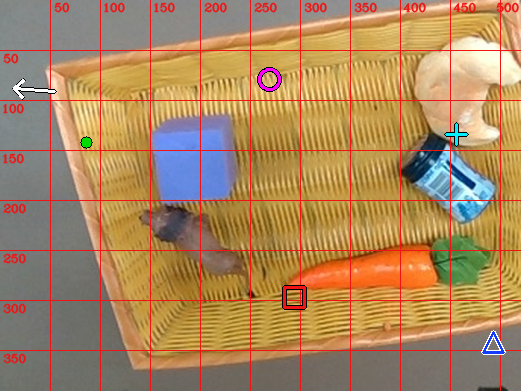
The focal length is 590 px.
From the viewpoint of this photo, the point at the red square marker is 0.578 m away.
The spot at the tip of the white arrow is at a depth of 0.590 m.
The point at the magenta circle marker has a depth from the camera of 0.537 m.
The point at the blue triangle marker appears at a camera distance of 0.570 m.
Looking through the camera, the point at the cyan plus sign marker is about 0.490 m away.
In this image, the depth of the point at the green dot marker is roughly 0.525 m.
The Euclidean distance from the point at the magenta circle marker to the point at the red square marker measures 0.211 m.
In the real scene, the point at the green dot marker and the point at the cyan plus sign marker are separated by 0.318 m, point to point.
